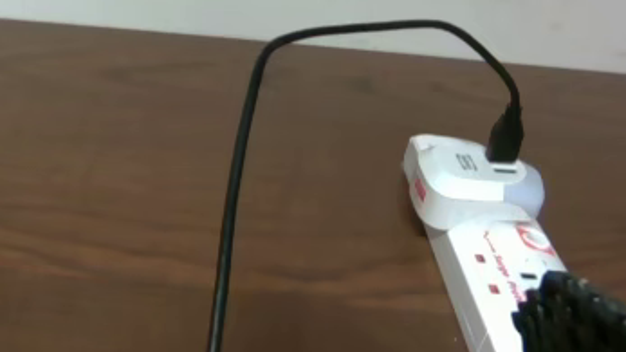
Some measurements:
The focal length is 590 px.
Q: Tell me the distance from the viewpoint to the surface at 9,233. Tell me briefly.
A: The surface at 9,233 appears at a camera distance of 0.328m.
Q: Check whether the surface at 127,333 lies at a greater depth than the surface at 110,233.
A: no
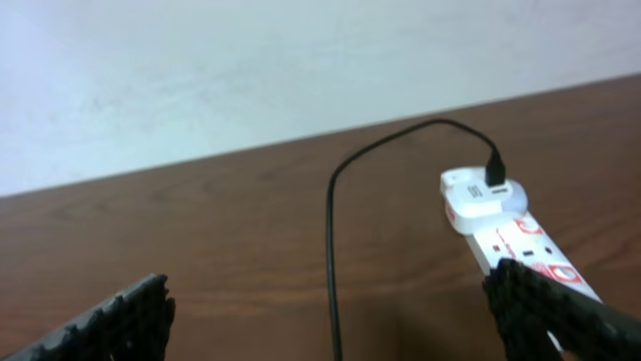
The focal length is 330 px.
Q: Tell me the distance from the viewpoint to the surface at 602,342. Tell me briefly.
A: The surface at 602,342 appears at a camera distance of 0.059m.
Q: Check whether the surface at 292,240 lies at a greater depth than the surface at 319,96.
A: no
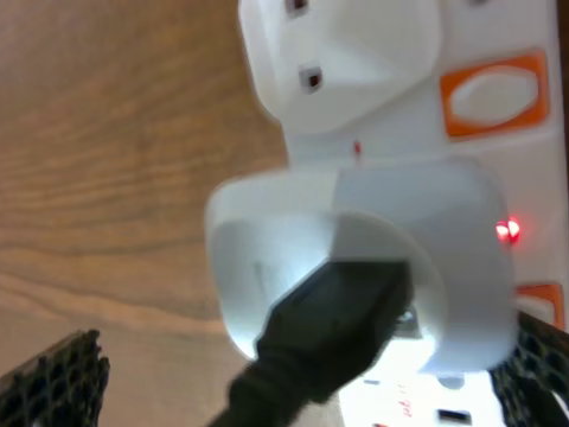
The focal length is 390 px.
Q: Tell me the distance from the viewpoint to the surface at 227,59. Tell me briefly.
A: The surface at 227,59 appears at a camera distance of 0.138m.
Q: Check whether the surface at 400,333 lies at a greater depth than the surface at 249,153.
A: no
